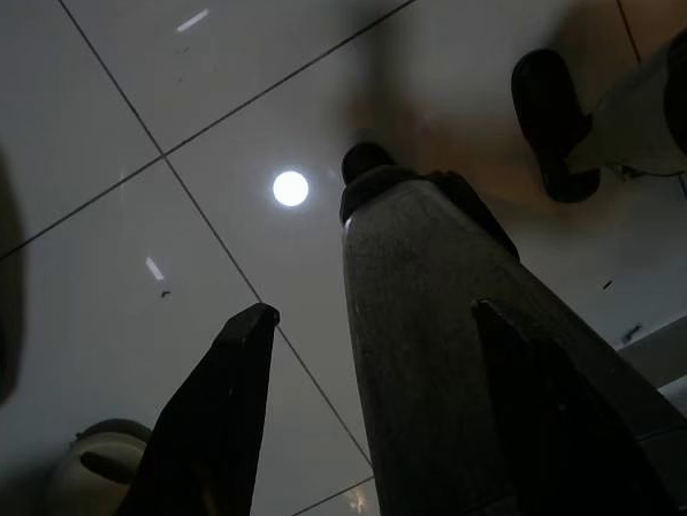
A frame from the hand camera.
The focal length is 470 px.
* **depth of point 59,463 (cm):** 73.2
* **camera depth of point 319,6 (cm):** 54.0
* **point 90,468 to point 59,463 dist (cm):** 8.7
